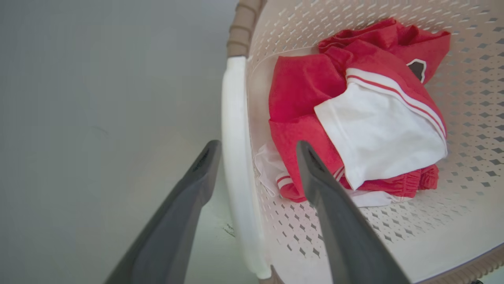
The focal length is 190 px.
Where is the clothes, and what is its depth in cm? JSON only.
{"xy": [354, 118], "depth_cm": 16.4}
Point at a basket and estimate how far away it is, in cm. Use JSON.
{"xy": [464, 118], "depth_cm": 20.1}
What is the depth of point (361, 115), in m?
0.163
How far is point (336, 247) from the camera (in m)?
0.060
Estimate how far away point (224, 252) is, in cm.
26.1
